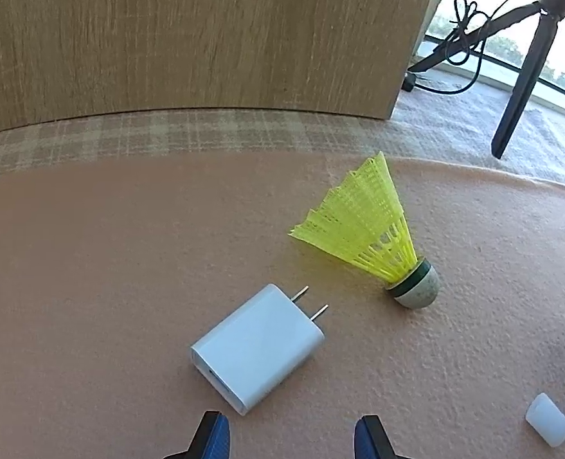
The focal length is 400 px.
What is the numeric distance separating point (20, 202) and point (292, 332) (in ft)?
0.60

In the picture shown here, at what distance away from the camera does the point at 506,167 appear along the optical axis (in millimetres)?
325

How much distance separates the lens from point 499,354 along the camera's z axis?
199 millimetres

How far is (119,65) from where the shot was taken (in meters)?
0.24

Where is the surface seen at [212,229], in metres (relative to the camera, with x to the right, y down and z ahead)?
(-0.038, -0.001, 0.214)

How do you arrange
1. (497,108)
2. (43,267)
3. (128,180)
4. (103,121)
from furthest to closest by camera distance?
1. (497,108)
2. (103,121)
3. (128,180)
4. (43,267)

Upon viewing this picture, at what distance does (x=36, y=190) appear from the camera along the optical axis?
21.2 cm

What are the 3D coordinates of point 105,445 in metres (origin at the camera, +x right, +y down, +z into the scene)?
(-0.076, 0.087, 0.136)

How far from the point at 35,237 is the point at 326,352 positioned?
0.17m

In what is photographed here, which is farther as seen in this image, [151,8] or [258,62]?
[258,62]

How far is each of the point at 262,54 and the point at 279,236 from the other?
136mm

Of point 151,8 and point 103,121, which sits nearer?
point 151,8

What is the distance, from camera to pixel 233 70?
0.27m

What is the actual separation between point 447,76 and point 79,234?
1.362 feet

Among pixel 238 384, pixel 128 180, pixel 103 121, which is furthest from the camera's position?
pixel 103 121

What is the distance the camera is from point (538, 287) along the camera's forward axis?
0.24m

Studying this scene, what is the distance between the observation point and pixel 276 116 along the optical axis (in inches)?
11.47

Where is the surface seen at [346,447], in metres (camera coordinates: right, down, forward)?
(0.028, 0.095, 0.154)

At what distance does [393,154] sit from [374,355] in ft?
0.54

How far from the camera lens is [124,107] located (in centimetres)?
26.4

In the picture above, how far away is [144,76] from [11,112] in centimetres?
10.3

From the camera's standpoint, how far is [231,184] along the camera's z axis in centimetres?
23.7

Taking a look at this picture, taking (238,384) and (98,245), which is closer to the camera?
(238,384)
